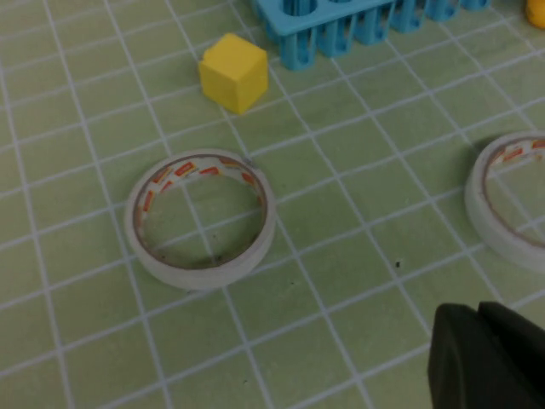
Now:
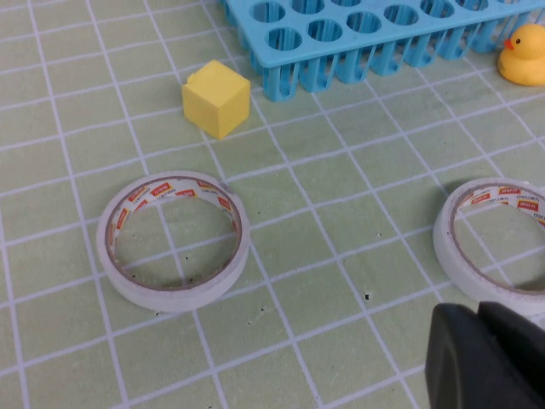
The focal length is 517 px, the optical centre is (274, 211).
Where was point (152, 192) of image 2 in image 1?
[175, 172]
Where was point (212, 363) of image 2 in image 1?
[245, 338]
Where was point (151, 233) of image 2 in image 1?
[177, 214]
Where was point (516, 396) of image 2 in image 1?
on the gripper
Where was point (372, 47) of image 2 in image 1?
[391, 3]
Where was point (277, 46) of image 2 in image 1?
[292, 12]
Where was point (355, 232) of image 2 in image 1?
[383, 198]
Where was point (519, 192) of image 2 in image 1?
out of view
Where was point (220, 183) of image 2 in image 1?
[242, 159]
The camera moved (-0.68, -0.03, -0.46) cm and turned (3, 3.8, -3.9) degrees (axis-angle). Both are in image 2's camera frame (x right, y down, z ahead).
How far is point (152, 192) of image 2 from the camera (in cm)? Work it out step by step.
In image 1: (175, 172)
Lens distortion: small
Corrected for the turn = (175, 172) rotated by (-3, -3.8, 3.9) degrees = (141, 191)
Parallax in x = 141 - 152 = -11 px
Pixels from centre = 141 - 274 = -133 px
Depth = (focal length * move right - pixels from centre * move ahead) / parallax = (517 * (-0.68) - (-133) * (-0.46)) / (-11) = (-351.56 - 61.18) / (-11) = -412.74 / (-11) = 37.5 cm
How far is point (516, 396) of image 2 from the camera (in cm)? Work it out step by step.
In image 1: it moves with the camera, so can't triangulate
Estimated depth ~ 7.7 cm
